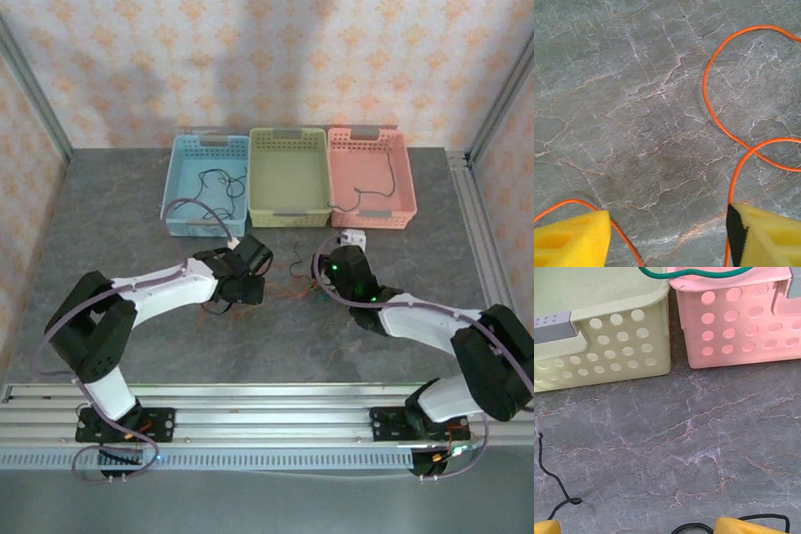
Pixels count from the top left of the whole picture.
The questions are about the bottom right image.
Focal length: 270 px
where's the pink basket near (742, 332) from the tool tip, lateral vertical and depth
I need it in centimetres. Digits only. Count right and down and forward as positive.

[7.4, -5.2, 12.7]

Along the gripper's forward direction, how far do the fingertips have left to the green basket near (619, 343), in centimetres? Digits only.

13.6

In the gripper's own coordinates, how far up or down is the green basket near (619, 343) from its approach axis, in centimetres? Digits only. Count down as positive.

-4.3

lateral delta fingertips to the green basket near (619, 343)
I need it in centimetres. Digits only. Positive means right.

-1.2

